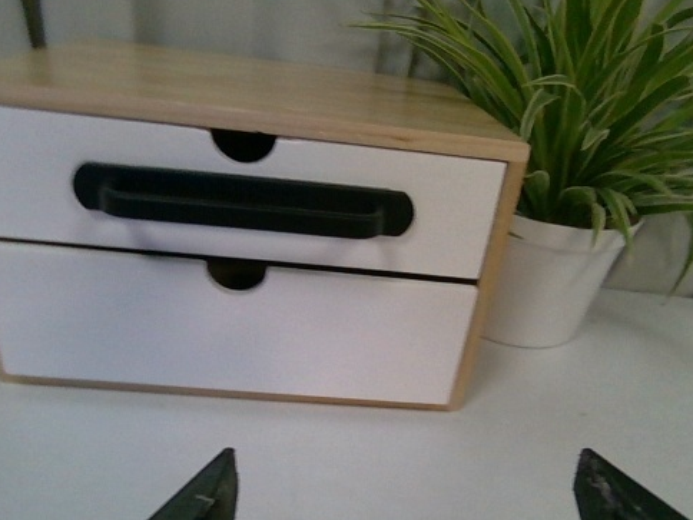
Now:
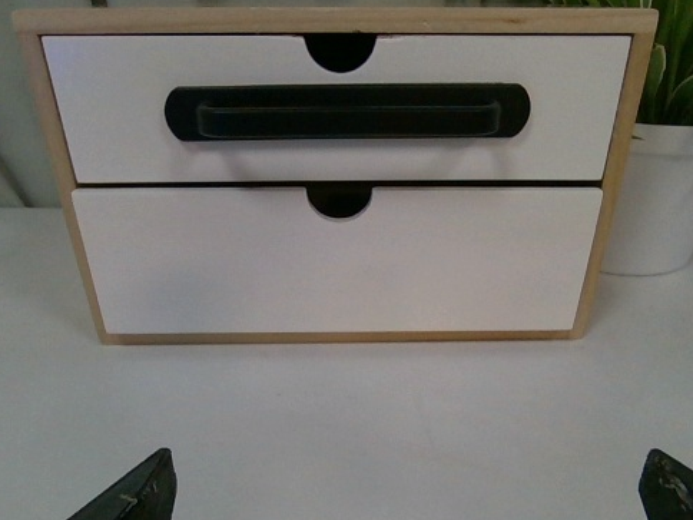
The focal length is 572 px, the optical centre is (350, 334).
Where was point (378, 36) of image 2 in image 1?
[278, 138]
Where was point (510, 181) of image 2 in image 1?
[395, 273]
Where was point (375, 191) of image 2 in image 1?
[270, 270]
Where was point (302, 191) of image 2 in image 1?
[202, 263]
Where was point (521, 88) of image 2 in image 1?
[406, 196]
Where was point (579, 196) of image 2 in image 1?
[456, 292]
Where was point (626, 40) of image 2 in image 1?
[502, 166]
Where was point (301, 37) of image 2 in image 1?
[206, 131]
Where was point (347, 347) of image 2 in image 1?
[240, 403]
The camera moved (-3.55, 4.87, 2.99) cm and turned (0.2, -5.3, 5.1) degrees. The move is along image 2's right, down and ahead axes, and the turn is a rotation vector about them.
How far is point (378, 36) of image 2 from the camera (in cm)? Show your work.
Match in image 1: (278, 138)
Lens distortion: small
Without the rotation = (278, 138) rotated by (-0.2, 5.3, -5.1) degrees = (314, 147)
Shift in y = 147 - 36 = 111 px
Pixels from centre = 147 - 334 = -187 px
Depth = (focal length * move down - pixels from centre * move ahead) / shift = (572 * 4.87 - (-187) * 2.99) / 111 = (2785.64 - (-559.13)) / 111 = 3344.77 / 111 = 30.1 cm
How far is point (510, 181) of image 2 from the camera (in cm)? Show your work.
Match in image 1: (395, 273)
Lens distortion: small
Without the rotation = (395, 273) rotated by (-0.2, 5.3, -5.1) degrees = (443, 268)
Shift in y = 268 - 181 = 87 px
Pixels from centre = 268 - 334 = -66 px
Depth = (focal length * move down - pixels from centre * move ahead) / shift = (572 * 4.87 - (-66) * 2.99) / 87 = (2785.64 - (-197.34)) / 87 = 2982.98 / 87 = 34.3 cm
